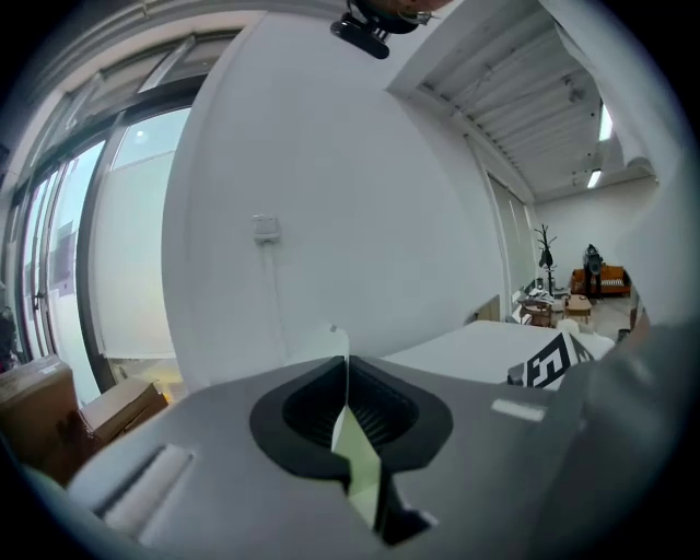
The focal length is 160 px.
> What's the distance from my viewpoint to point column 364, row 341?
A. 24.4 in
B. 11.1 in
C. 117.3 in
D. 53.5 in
A
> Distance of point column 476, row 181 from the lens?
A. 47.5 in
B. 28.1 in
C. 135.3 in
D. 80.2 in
A
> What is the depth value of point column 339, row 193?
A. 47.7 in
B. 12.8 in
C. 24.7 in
C
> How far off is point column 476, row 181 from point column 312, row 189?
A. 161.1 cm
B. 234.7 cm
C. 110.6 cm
A
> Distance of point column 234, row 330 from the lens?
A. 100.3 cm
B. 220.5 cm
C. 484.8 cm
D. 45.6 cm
D
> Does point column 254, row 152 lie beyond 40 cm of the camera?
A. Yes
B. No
A
